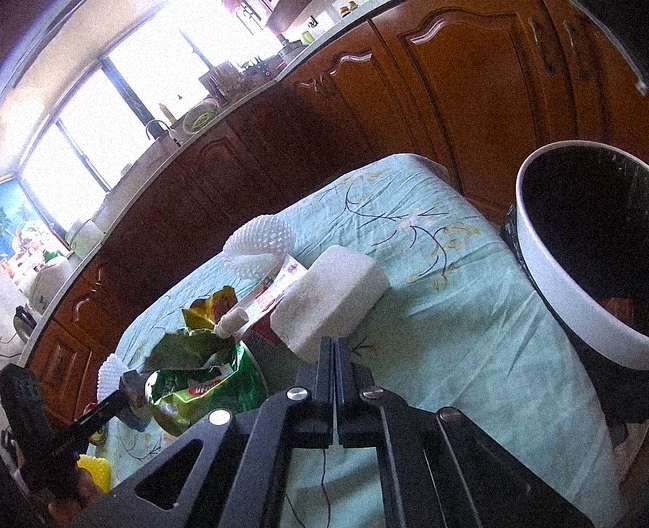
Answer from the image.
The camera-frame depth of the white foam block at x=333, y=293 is sixteen centimetres.
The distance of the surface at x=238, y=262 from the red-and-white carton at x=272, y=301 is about nine centimetres.
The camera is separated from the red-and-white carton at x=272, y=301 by nineteen centimetres.
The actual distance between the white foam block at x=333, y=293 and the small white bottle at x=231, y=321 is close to eight centimetres.
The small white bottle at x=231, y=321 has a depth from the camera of seventeen centimetres.
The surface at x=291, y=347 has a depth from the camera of fifteen centimetres.
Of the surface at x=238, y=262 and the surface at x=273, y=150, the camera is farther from the surface at x=273, y=150.
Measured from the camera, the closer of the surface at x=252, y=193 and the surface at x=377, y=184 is the surface at x=377, y=184.
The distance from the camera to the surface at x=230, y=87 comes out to one hundred eighteen centimetres.
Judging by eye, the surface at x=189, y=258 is one hundred thirty-one centimetres from the camera.
